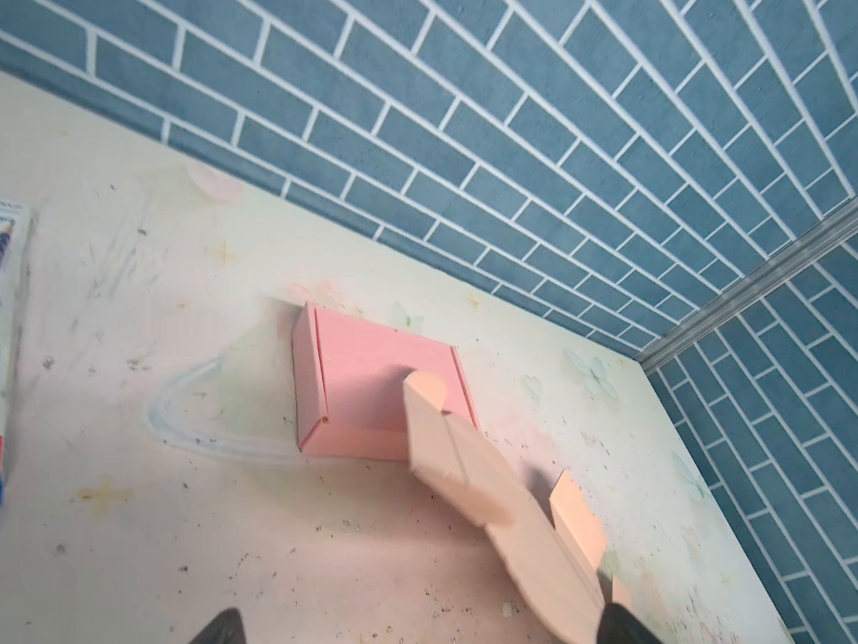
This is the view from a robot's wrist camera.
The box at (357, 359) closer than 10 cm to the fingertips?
no
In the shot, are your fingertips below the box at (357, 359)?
yes
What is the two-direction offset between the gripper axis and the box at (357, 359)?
left: 4.5 cm / down: 4.5 cm
